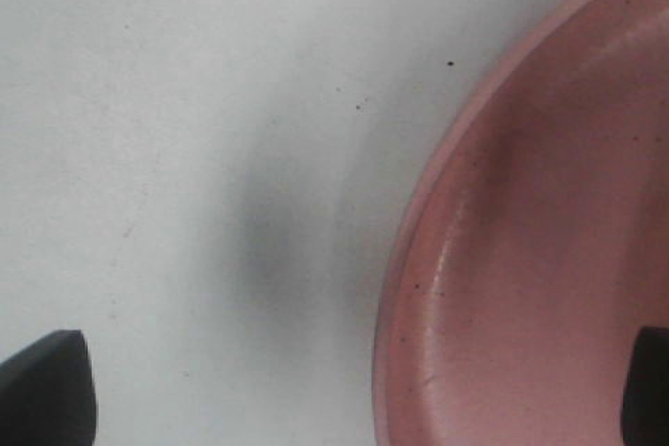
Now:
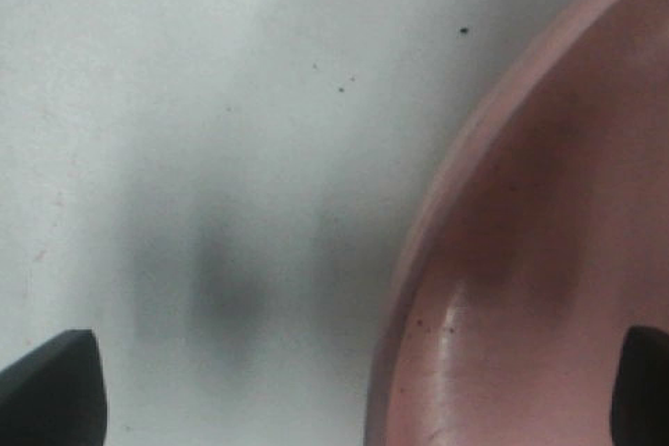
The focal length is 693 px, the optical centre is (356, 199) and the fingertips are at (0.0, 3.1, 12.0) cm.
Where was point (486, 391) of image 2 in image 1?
[470, 346]
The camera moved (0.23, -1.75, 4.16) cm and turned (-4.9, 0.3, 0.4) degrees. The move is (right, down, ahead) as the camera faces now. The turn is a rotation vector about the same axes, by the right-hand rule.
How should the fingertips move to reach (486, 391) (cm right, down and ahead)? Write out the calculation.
Same point in image 1: (470, 346)
Lens distortion: small
With the camera's turn undone = (470, 346) rotated by (4.9, -0.3, -0.4) degrees = (465, 284)
Shift in y = 284 − 391 = -107 px
Pixels from centre = 284 − 199 = 85 px
Depth = (focal length × move down − pixels from centre × move ahead) / shift = (693 × (-1.75) − 85 × 4.16) / (-107) = (-1212.75 − 353.6) / (-107) = -1566.35 / (-107) = 14.6 cm
Right of the camera = (x − centre x) × depth / focal length = (486 − 356) × 14.6 / 693 = 2.7 cm
Down from the camera = (y − centre y) × depth / focal length = (391 − 199) × 14.6 / 693 = 4.0 cm
Offset = (right, down, depth) − fingertips = (2.7, 4.0, 14.6) − (0.0, 3.1, 12.0) = (2.7, 0.9, 2.6) cm
Between the fingers? no
